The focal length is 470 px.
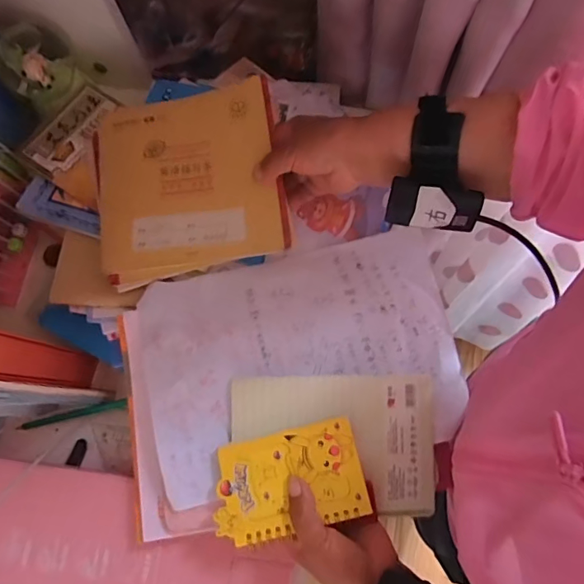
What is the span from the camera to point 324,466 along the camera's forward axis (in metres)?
0.410

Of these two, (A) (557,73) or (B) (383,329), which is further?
(B) (383,329)

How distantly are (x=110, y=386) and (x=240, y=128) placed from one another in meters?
0.318

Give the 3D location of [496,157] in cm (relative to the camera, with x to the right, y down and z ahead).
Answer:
(15.3, -10.1, 35.3)

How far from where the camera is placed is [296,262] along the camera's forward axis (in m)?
0.478

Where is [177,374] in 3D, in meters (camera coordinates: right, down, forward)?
(-0.107, 0.077, 0.443)

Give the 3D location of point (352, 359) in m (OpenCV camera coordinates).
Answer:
(0.058, 0.065, 0.452)

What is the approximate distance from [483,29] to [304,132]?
6.38 inches

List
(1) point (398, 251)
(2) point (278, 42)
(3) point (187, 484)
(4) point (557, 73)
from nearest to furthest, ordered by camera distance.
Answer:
(4) point (557, 73) → (3) point (187, 484) → (1) point (398, 251) → (2) point (278, 42)

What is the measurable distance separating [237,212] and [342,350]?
6.66 inches

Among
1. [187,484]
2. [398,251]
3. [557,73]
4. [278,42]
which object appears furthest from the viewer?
[278,42]

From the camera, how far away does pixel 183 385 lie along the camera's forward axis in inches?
17.37

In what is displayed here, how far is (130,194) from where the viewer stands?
473 mm

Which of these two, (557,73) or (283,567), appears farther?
(283,567)

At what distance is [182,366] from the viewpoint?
0.444m

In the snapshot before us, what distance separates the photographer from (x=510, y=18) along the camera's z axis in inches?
13.86

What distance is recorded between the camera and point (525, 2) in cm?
33.7

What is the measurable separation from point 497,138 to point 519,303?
0.710 m

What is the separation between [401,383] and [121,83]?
50.9 centimetres

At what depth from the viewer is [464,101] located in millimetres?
361

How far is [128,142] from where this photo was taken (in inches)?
19.05

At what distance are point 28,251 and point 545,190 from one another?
0.549 m

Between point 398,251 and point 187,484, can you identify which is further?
point 398,251
